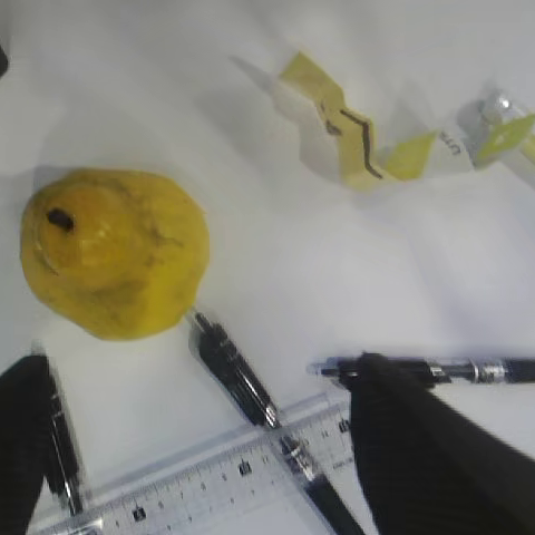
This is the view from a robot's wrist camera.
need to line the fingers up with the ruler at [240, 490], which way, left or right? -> Right
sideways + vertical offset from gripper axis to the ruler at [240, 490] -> Right by 0.8 in, then down by 4.7 in
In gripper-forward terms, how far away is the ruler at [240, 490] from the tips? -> 3.7 in
